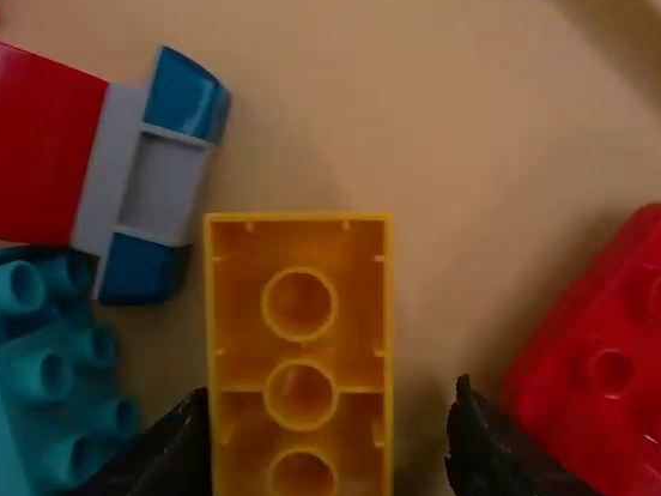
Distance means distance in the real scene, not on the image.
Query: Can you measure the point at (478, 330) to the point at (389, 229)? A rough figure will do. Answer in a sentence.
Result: The distance from the point at (478, 330) to the point at (389, 229) is 40 mm.
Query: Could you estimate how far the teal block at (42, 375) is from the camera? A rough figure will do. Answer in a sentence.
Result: From where the picture was taken, the teal block at (42, 375) is about 77 mm away.
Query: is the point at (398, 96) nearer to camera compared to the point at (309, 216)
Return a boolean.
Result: False
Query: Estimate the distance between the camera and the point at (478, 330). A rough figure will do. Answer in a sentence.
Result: Looking through the camera, the point at (478, 330) is about 103 mm away.
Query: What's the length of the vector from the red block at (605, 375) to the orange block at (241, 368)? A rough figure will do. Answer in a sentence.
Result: The 3D distance between the red block at (605, 375) and the orange block at (241, 368) comes to 66 mm.
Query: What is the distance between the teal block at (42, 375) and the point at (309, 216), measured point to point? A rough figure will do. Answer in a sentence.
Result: Going straight from the teal block at (42, 375) to the point at (309, 216) covers 52 mm.
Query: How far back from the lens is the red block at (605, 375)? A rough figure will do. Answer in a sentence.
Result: In camera coordinates, the red block at (605, 375) has a depth of 84 mm.
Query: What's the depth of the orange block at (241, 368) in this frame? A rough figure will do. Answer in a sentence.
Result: The orange block at (241, 368) lies at roughly 85 mm from the camera.
